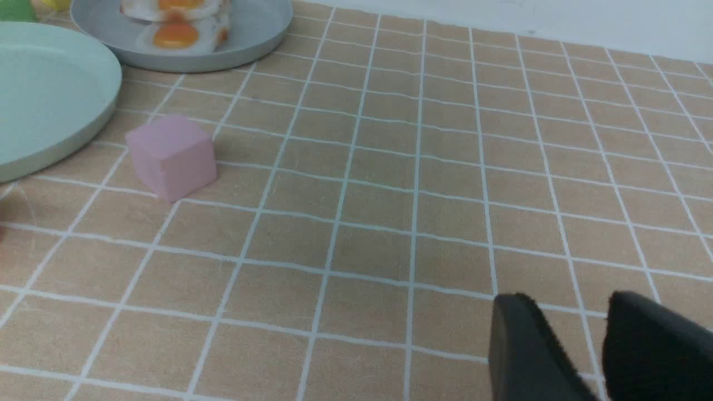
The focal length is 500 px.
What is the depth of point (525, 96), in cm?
44.0
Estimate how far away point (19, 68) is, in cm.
38.3
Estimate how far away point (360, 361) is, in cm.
24.3
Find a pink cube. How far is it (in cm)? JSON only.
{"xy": [170, 155], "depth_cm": 28.4}
